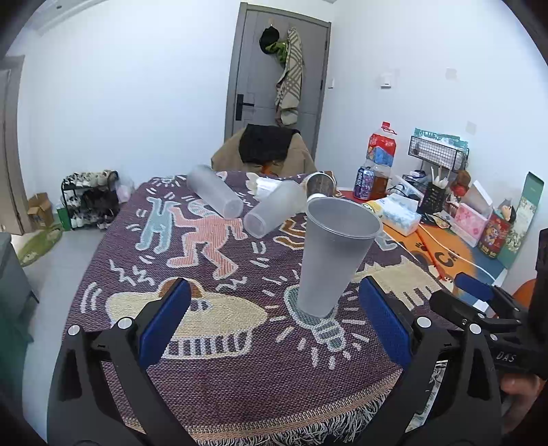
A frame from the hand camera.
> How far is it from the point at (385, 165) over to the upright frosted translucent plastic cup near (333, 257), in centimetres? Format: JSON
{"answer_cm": 63.6}
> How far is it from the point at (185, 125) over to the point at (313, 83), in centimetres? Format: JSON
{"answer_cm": 122.6}
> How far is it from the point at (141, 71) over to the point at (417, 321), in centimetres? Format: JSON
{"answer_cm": 205.7}
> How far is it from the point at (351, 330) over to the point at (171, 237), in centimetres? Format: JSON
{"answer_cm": 36.4}
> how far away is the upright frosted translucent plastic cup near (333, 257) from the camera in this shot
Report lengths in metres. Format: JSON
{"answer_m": 0.202}
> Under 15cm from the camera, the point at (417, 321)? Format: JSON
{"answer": true}
